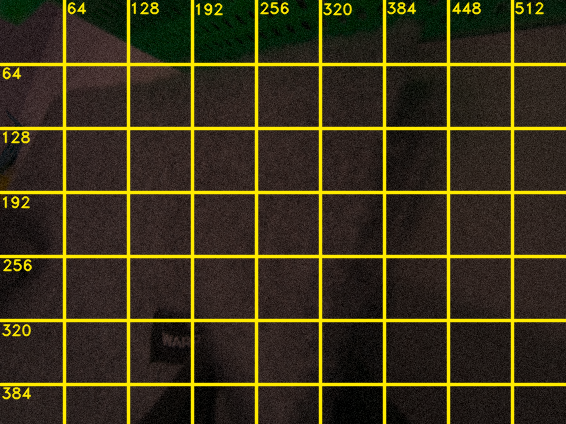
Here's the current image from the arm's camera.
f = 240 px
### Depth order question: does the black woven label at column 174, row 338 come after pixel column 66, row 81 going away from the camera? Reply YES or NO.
NO

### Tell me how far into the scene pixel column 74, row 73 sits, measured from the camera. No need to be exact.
0.31 m

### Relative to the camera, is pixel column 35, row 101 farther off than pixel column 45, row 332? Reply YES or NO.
YES

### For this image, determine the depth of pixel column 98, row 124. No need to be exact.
0.17 m

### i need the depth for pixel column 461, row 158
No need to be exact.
0.09 m

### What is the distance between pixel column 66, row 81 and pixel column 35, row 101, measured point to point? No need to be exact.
0.12 m

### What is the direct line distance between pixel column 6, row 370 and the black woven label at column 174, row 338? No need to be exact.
0.16 m

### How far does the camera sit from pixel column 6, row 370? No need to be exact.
0.16 m

